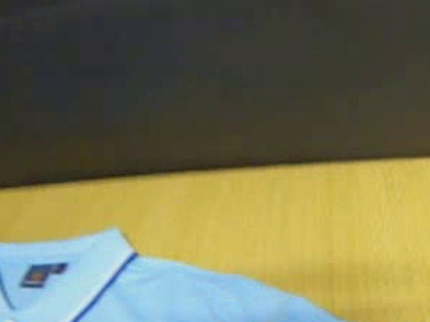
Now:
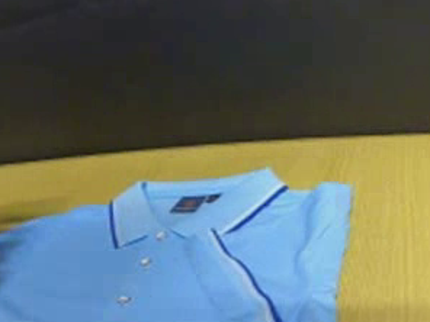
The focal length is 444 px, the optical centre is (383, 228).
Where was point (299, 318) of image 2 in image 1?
out of view
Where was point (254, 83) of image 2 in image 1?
[96, 119]
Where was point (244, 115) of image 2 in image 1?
[92, 153]
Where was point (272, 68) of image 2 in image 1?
[111, 102]
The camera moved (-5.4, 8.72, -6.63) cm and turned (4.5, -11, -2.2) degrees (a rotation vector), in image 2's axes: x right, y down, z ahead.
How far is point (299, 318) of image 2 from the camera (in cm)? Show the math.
Match in image 1: out of view, so can't triangulate
Estimated depth: about 26.0 cm
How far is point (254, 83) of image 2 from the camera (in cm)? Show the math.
Match in image 1: (96, 119)
Lens distortion: too large to triangulate
Estimated depth: about 45.4 cm
